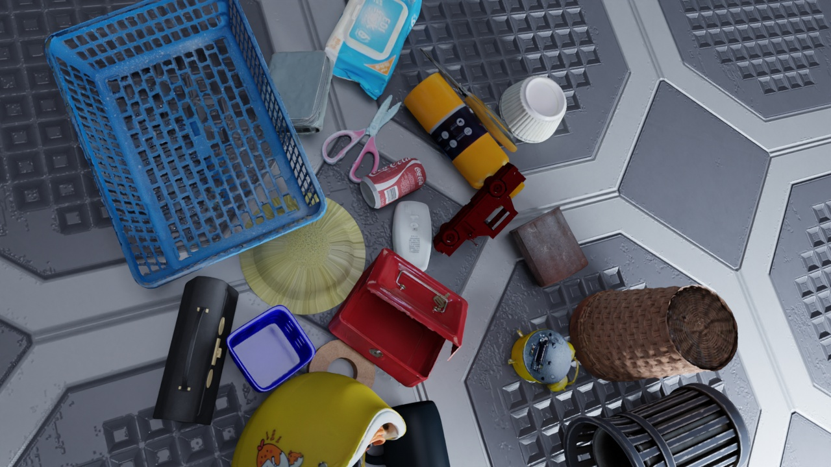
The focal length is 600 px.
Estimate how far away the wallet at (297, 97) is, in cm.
89.9
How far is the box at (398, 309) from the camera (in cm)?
84.6
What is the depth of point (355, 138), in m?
0.943
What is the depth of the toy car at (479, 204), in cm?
91.1
